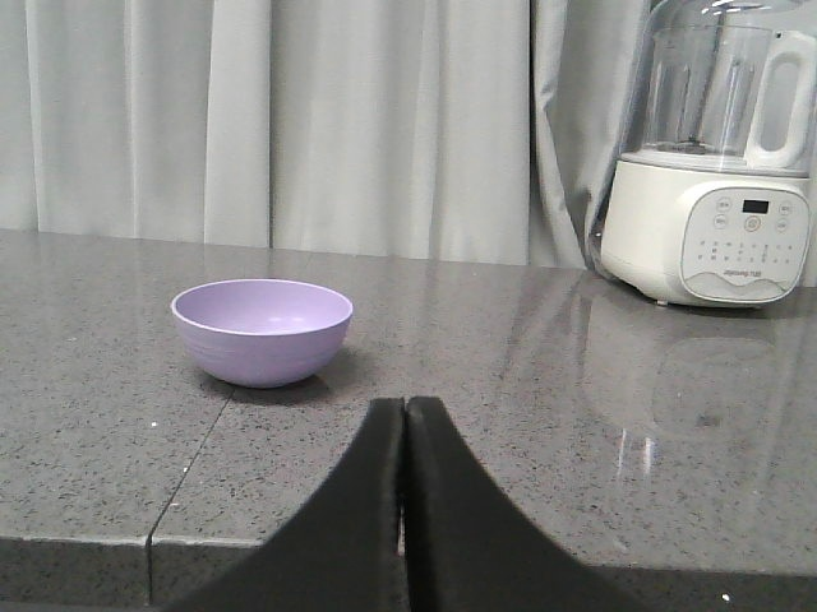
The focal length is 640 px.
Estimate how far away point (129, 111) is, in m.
0.89
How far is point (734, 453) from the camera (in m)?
0.44
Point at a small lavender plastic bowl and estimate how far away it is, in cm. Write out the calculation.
Position in the image: (239, 337)
Edge pixels: (179, 333), (345, 333)
Span in the image = 345 - 179 = 166 px
Actual span ≈ 11.6 cm
Distance from the camera = focal length × actual span / span in the image = 640 × 11.6 / 166 = 44.7 cm
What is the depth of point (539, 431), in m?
0.45
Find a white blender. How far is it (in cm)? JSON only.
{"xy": [707, 223], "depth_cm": 72.0}
